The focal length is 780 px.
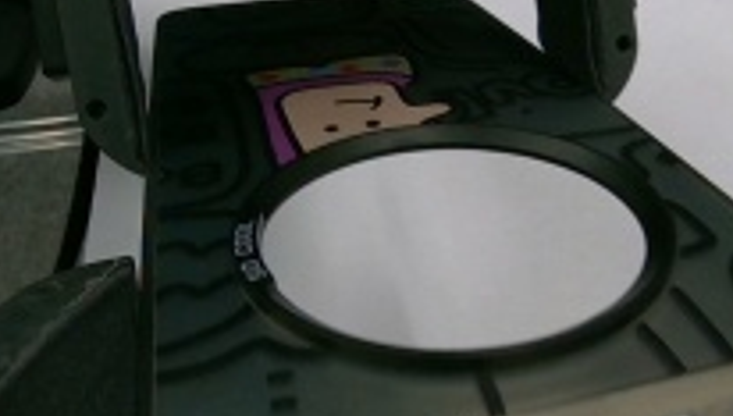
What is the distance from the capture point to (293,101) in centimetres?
13.9

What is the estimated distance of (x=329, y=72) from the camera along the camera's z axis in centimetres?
14.9

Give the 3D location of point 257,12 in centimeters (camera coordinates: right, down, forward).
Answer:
(-2.4, -4.4, 18.1)

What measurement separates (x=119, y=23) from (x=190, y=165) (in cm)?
2.5

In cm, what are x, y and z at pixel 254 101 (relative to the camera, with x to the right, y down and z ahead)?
(-1.9, -1.9, 14.0)

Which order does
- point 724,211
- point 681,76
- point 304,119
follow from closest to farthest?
point 724,211, point 304,119, point 681,76

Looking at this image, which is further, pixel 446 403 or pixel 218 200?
pixel 218 200

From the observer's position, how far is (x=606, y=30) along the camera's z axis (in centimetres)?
13.8

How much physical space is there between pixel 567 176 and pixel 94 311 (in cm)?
6.8

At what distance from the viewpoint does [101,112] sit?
4.92 inches

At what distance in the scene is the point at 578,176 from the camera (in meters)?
0.113

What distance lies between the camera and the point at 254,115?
13.5 cm

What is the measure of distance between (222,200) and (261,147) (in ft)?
0.055

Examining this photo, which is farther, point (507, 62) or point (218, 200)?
point (507, 62)

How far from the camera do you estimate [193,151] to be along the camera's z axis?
0.125 metres

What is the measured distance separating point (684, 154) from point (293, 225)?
24.7cm

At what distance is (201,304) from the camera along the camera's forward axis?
91mm

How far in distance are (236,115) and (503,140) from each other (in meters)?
0.046

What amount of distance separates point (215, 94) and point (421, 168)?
0.043 meters

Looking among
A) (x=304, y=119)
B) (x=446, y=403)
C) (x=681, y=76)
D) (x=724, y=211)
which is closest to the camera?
(x=446, y=403)

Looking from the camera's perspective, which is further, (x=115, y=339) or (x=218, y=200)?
(x=218, y=200)

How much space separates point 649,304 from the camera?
86 mm

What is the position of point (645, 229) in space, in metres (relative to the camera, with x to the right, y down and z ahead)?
(0.037, 0.003, 0.100)
